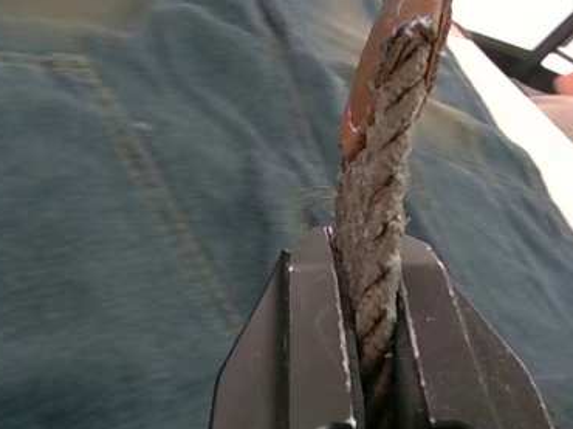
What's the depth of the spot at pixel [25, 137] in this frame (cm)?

19.3 centimeters

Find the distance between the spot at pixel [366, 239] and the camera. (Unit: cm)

7.2 centimeters

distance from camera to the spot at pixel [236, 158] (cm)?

24.3 centimeters

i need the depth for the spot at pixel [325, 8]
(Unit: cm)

42.9 centimeters

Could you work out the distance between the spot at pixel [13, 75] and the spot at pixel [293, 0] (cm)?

24.1 centimeters

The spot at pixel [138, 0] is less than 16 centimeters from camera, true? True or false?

false

